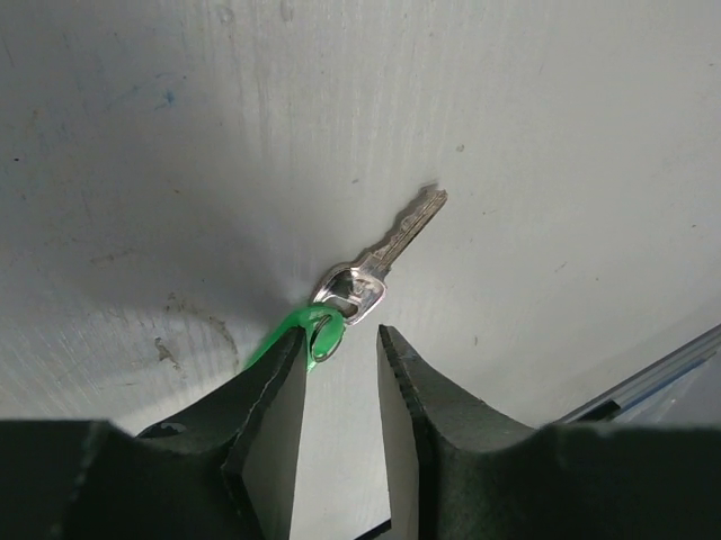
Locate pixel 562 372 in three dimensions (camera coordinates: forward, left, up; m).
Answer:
(0.320, -0.132, -0.067)

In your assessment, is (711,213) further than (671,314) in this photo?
No

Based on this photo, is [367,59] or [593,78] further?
[593,78]

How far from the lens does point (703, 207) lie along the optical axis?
0.877ft

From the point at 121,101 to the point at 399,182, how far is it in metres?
0.072

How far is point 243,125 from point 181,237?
2.9 centimetres

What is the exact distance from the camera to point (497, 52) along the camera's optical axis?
0.403ft

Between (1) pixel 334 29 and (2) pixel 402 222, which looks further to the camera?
(2) pixel 402 222

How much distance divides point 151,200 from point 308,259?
1.81 inches

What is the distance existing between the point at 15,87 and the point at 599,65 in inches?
5.86

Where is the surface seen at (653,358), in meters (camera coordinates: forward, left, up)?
(0.432, -0.258, -0.078)

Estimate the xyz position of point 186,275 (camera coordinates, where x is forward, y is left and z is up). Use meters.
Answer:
(0.115, 0.041, -0.001)

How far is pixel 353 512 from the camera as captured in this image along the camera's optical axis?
11.07 inches

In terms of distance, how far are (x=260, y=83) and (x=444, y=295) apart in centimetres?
11.0

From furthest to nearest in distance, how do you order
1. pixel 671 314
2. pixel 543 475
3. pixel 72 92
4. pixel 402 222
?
pixel 671 314 → pixel 402 222 → pixel 72 92 → pixel 543 475

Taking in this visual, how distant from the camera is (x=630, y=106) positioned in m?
0.169

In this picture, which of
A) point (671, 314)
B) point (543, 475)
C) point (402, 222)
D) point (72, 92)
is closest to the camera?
point (543, 475)

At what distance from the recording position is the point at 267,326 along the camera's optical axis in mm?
141

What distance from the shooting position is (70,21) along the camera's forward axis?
7.4cm

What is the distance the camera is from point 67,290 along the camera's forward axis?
0.101 metres

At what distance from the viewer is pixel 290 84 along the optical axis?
0.100 meters

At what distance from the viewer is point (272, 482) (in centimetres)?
8.0

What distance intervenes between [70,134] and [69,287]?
0.112ft
